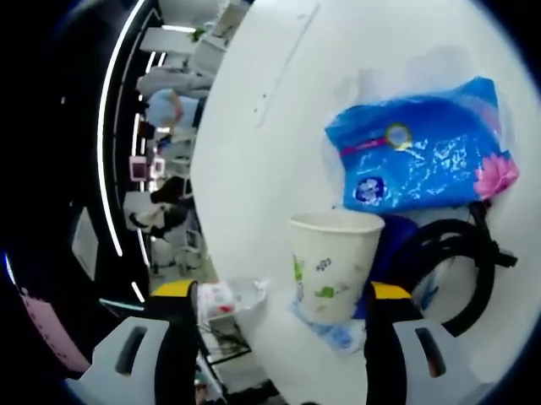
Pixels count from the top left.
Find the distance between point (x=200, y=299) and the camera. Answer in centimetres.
~22.7 cm
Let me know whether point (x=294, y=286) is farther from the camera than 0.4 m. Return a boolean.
False
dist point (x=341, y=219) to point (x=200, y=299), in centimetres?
~23.6 cm
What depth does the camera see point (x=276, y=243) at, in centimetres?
~26.9 cm
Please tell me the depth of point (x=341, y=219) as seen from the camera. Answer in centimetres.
~12.6 cm
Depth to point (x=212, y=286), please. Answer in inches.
~10.0 in
